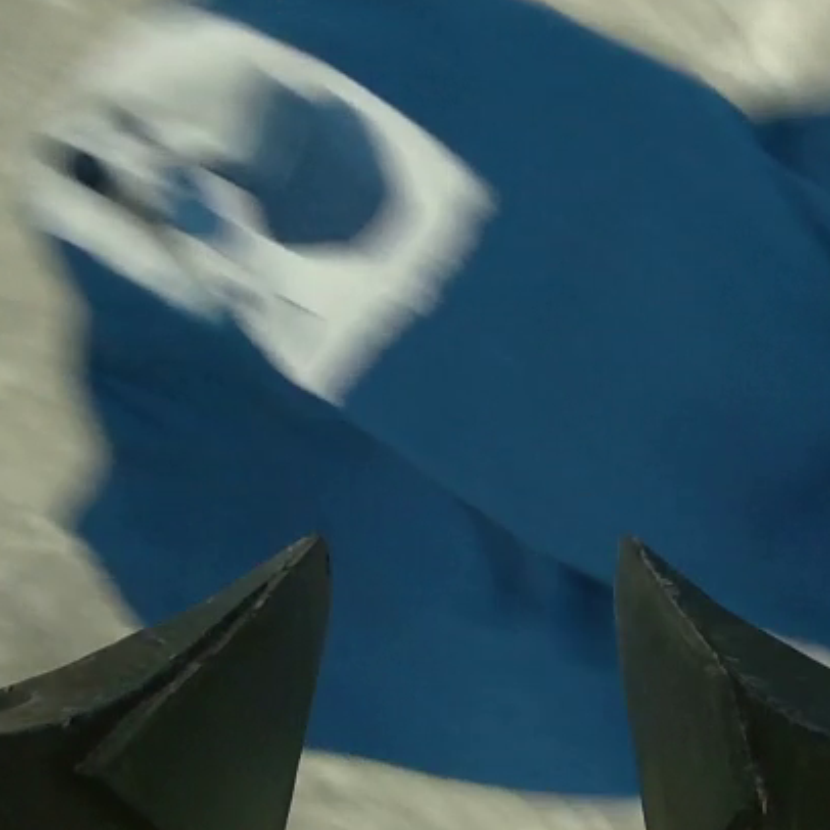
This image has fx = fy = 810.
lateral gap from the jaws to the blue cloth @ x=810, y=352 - right: 107 mm
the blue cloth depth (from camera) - 261 mm
